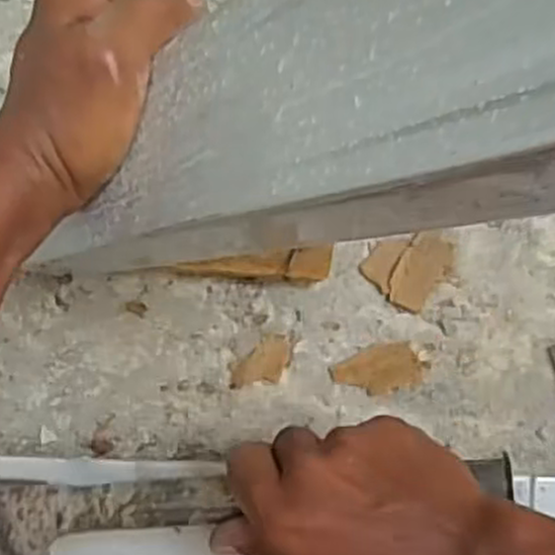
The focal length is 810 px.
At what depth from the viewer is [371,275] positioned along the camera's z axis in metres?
0.48

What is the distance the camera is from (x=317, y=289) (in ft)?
1.57

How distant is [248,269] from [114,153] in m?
0.16

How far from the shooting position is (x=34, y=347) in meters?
0.46

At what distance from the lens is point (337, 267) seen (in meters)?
0.48

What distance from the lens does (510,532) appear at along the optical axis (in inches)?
11.91

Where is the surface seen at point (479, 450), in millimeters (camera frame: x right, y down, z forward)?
(121, 104, 479)

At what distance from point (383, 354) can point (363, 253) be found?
2.39 inches

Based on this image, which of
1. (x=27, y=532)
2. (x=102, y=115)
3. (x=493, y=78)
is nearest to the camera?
(x=493, y=78)

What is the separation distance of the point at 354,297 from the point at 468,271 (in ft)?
0.23

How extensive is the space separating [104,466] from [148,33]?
24.6 cm

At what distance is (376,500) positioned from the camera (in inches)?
12.41

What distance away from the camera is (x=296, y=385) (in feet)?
1.55

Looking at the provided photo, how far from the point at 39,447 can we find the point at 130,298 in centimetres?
10.0

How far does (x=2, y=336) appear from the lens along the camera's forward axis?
18.13 inches

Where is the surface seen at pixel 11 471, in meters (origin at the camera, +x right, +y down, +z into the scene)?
(-0.148, 0.108, 0.438)

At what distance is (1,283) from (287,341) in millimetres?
207

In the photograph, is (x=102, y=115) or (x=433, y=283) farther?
(x=433, y=283)

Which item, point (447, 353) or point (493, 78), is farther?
point (447, 353)

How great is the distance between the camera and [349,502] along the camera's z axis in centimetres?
31.6

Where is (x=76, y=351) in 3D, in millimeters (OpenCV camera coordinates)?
(-117, 43, 464)

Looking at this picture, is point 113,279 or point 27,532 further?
point 113,279

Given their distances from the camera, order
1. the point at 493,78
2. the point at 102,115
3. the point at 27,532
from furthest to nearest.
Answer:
1. the point at 27,532
2. the point at 102,115
3. the point at 493,78
